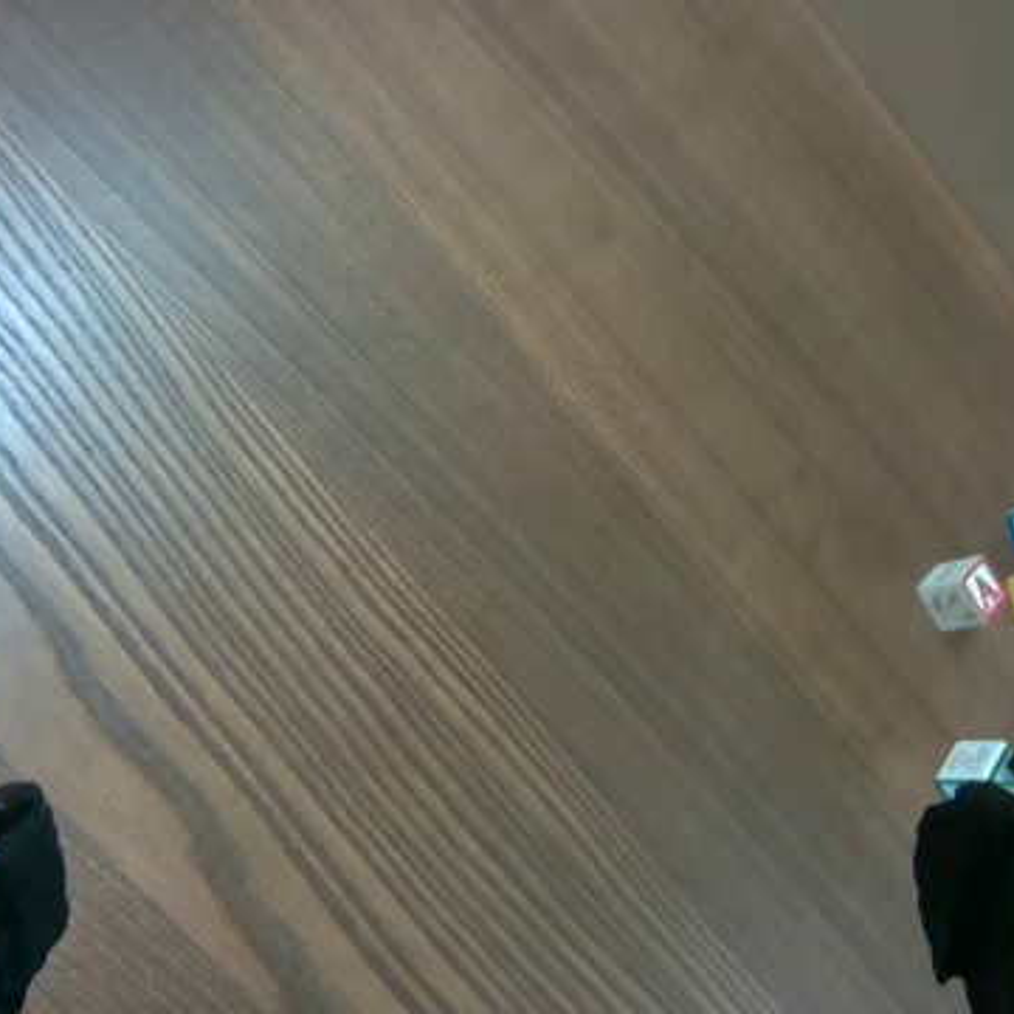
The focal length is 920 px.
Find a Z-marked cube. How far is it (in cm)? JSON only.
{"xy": [959, 590], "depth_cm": 50.3}
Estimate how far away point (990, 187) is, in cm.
62.8
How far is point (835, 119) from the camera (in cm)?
59.7
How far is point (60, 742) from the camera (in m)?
0.308
